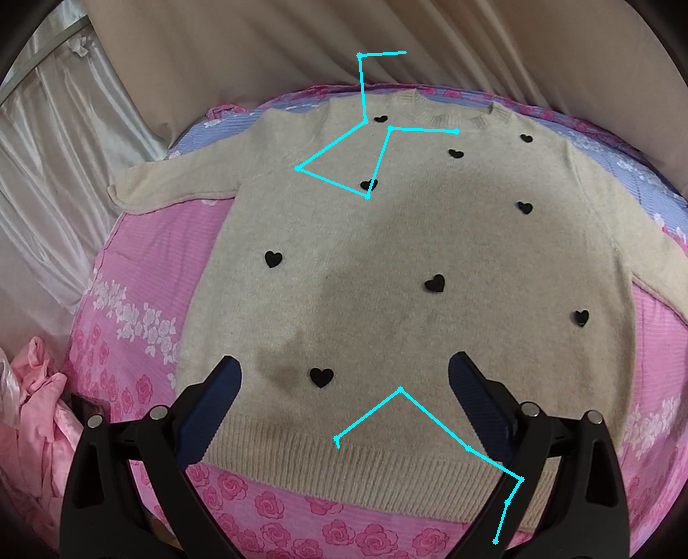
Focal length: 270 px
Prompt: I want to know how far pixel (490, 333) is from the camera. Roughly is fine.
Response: Roughly 20 cm.

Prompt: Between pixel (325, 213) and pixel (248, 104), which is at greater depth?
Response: Pixel (248, 104).

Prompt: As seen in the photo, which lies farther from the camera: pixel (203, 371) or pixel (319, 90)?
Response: Pixel (319, 90).

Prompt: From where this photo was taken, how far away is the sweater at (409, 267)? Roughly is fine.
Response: Roughly 24 cm.

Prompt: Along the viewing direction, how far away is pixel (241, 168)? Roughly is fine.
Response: Roughly 34 cm.

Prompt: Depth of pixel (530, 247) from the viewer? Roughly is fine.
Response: Roughly 22 cm.

